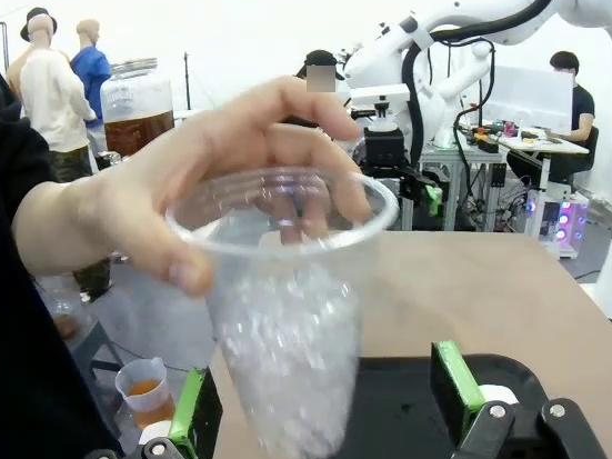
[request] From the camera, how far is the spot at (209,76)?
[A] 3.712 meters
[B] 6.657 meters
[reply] [A] 3.712 meters
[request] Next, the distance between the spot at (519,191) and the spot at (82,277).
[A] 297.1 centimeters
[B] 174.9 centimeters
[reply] [A] 297.1 centimeters
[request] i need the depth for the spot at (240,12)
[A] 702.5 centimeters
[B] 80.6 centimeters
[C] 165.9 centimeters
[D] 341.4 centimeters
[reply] [D] 341.4 centimeters
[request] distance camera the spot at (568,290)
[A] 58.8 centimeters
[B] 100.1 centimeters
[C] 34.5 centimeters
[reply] [A] 58.8 centimeters
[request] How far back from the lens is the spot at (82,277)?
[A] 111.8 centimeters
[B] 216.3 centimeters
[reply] [B] 216.3 centimeters
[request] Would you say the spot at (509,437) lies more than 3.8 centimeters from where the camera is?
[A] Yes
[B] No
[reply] [A] Yes
